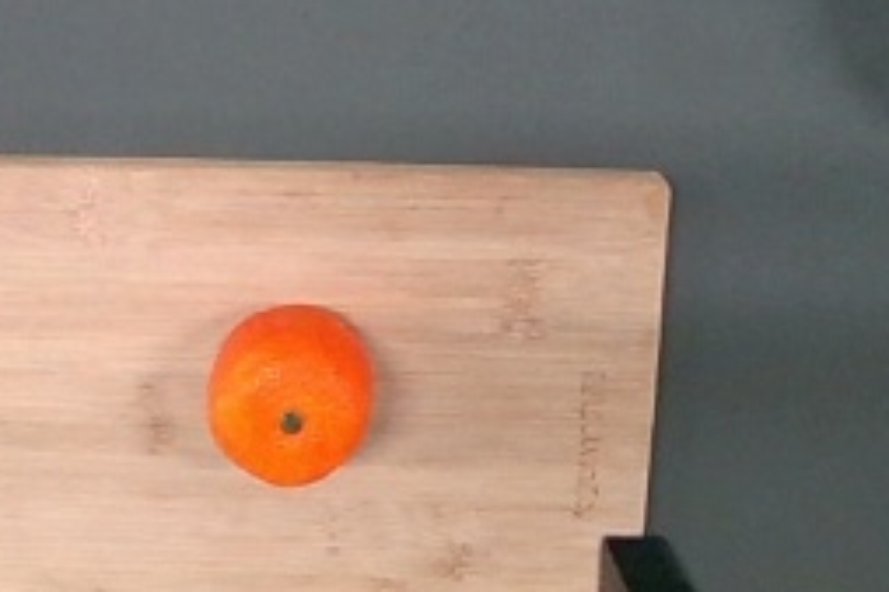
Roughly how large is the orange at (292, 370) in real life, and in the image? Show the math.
Physical span ≈ 7.0 cm
Opposite edges: (292, 306), (292, 485)
Span in pixels = 485 - 306 = 179 px
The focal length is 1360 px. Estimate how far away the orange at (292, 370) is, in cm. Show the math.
Distance = focal length · physical span / span in pixels = 1360 · 7.0 / 179 = 53.2 cm
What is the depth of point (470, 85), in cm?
56.2
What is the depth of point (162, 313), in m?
0.576
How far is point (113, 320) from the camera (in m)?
0.578
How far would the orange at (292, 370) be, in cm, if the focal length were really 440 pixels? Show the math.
Distance = focal length · physical span / span in pixels = 440 · 7.0 / 179 = 17.2 cm
